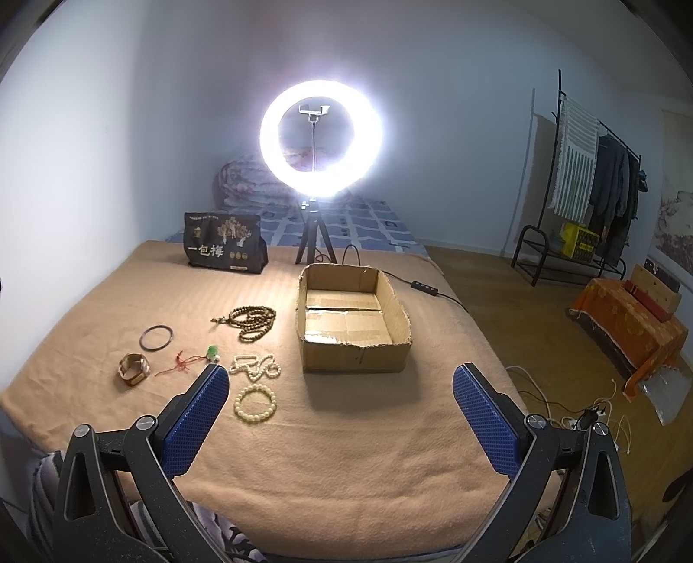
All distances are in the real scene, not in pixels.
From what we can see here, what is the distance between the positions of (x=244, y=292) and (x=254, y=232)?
0.156 metres

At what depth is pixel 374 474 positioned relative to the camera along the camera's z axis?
255 millimetres

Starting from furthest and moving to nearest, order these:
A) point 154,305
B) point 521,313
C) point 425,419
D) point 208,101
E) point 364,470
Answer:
point 521,313, point 208,101, point 154,305, point 425,419, point 364,470

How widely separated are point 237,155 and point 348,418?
4.454 feet

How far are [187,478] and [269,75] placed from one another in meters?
1.995

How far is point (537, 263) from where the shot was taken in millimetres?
1936

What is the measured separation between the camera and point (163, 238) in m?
0.867

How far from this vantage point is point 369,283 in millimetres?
605

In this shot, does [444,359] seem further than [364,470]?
Yes

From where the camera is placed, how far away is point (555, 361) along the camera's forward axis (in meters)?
0.887

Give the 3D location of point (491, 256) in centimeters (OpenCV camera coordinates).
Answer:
(127.2, -26.9, 198.4)

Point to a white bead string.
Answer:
(256, 367)

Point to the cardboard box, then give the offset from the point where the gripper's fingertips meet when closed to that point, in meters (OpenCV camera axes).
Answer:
(353, 320), offset (0.023, 0.027, 0.387)

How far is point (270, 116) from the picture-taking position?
1.624 feet

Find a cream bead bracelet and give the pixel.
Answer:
(254, 402)

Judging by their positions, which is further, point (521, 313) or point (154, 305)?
point (521, 313)

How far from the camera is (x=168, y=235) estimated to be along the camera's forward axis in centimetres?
89.5

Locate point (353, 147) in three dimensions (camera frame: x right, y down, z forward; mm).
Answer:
(27, -302, 515)

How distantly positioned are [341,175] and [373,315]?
31.0 centimetres

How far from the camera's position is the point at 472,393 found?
0.288ft

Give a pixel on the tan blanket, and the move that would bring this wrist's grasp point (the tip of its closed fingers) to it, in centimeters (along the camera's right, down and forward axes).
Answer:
(346, 454), offset (0.6, 16.5, 14.9)
